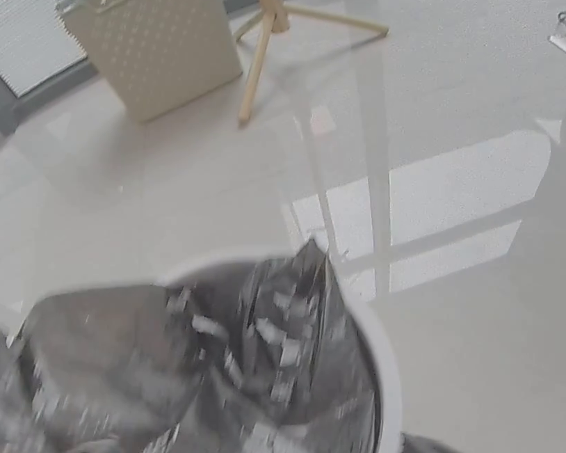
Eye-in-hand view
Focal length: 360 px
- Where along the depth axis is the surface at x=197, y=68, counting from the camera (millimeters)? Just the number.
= 861
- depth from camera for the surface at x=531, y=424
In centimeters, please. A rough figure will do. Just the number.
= 34
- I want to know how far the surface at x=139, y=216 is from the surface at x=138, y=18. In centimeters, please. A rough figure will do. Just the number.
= 45
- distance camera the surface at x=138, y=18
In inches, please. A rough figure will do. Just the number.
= 28
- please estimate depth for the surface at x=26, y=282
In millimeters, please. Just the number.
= 689
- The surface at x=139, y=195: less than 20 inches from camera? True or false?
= False.
